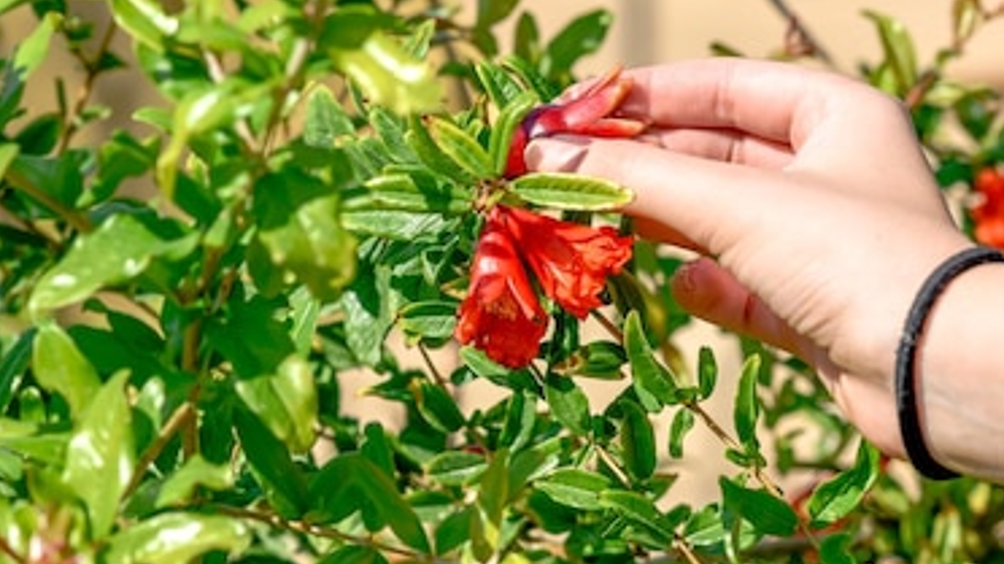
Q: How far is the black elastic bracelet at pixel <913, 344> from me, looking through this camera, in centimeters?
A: It's 73.7 centimeters away.
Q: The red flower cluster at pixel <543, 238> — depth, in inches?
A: Its depth is about 27.8 inches.
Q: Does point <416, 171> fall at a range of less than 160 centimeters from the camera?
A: yes
